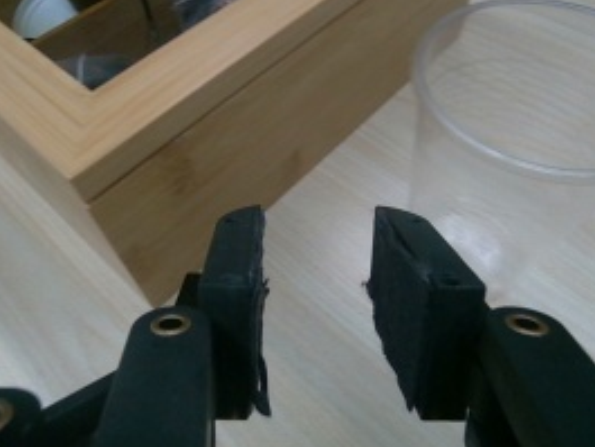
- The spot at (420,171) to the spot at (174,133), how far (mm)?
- about 81mm
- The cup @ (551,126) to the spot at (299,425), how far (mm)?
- about 134mm
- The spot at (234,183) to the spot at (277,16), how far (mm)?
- about 62mm
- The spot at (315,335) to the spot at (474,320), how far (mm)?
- about 121mm
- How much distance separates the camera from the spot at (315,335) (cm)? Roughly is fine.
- about 19cm
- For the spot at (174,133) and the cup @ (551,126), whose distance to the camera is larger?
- the cup @ (551,126)
